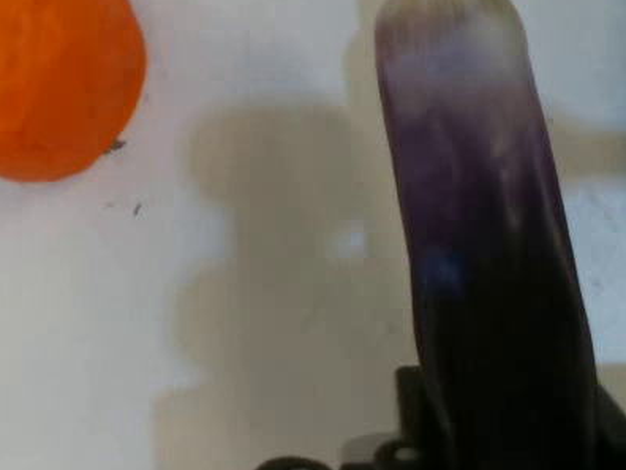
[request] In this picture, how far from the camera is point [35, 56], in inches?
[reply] 8.3 inches.
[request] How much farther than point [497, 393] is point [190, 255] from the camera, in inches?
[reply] The gap is 4.2 inches.
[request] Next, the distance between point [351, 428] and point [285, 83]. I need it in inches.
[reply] approx 3.6 inches
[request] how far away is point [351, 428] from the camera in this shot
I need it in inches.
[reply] Roughly 9.6 inches.
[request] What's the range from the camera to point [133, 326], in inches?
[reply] 10.0 inches from the camera.
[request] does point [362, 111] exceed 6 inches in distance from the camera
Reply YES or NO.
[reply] YES.
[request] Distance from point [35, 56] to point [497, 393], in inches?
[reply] Around 5.0 inches.
